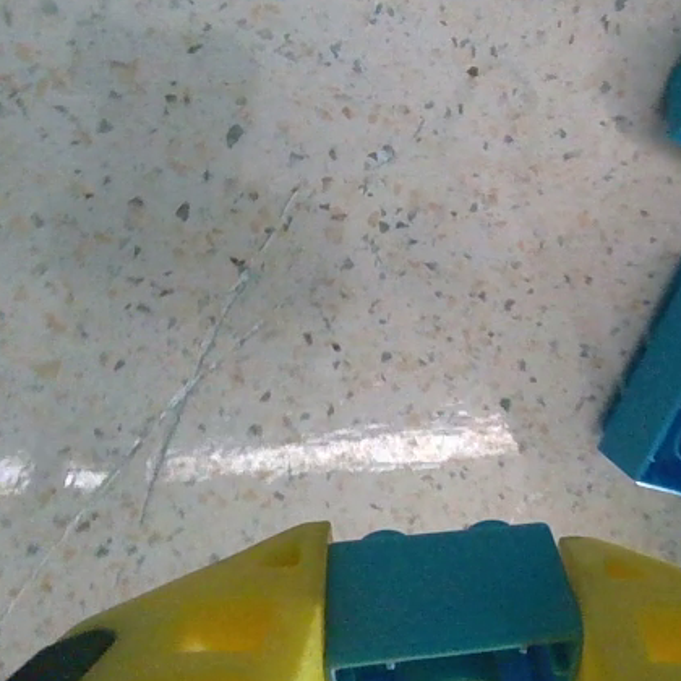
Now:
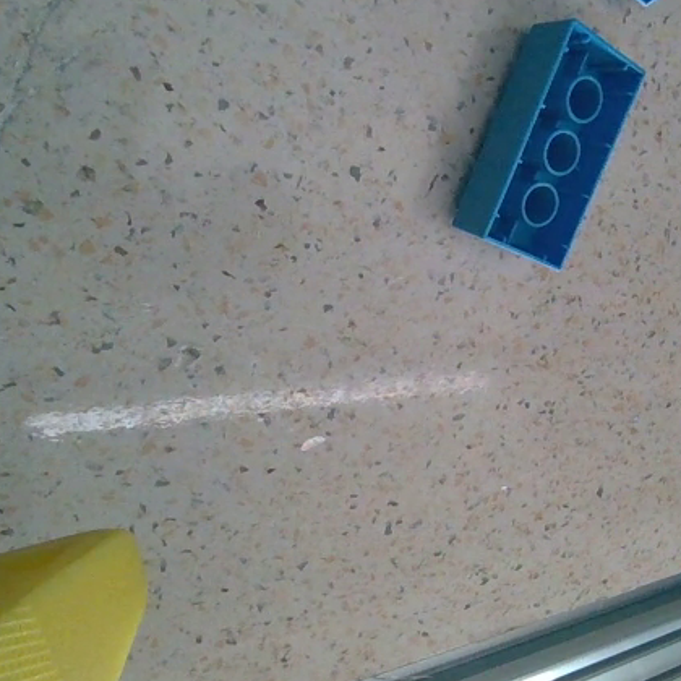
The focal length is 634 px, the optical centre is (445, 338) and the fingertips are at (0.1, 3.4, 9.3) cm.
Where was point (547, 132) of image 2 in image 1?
out of view
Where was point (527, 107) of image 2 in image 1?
out of view
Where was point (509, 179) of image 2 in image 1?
[667, 425]
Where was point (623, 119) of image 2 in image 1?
out of view
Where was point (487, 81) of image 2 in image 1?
[643, 305]
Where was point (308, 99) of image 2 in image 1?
[467, 343]
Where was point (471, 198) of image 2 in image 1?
[619, 428]
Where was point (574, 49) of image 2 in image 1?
out of view
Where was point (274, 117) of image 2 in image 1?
[433, 362]
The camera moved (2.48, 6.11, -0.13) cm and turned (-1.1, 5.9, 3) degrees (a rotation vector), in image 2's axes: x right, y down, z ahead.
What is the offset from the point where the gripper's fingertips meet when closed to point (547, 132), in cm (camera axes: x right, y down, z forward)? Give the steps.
Match in image 1: out of view, so can't triangulate
Depth by eye: about 17.9 cm
Right of the camera = (x - centre x) * depth / focal length = (547 - 445) * 17.9 / 634 = 2.9 cm
Down from the camera = (y - centre y) * depth / focal length = (132 - 338) * 17.9 / 634 = -5.8 cm
Offset = (right, down, depth) - fingertips = (2.9, -5.8, 17.9) - (0.1, 3.4, 9.3) = (2.8, -9.2, 8.6) cm
Would closing now pinch that exact spot? no
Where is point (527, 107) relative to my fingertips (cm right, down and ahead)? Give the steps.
Match in image 1: out of view, so can't triangulate
Depth by eye: about 17.4 cm
Right of the camera = (x - centre x) * depth / focal length = (527 - 445) * 17.4 / 634 = 2.3 cm
Down from the camera = (y - centre y) * depth / focal length = (107 - 338) * 17.4 / 634 = -6.3 cm
Offset = (right, down, depth) - fingertips = (2.3, -6.3, 17.4) - (0.1, 3.4, 9.3) = (2.2, -9.7, 8.1) cm
Would closing now pinch that exact spot? no
